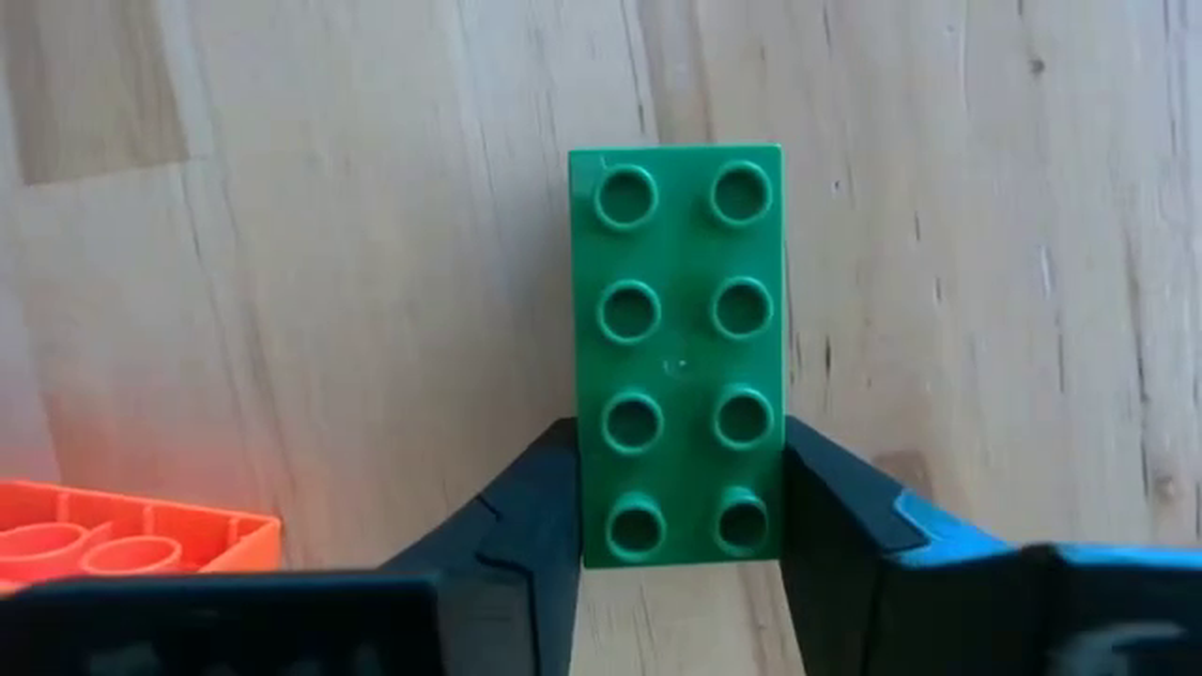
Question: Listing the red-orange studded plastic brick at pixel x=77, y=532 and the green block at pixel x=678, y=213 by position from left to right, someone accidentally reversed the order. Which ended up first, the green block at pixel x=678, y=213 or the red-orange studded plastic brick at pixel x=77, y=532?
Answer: the green block

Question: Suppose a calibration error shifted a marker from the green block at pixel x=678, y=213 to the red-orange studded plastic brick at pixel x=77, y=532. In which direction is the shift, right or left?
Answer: left

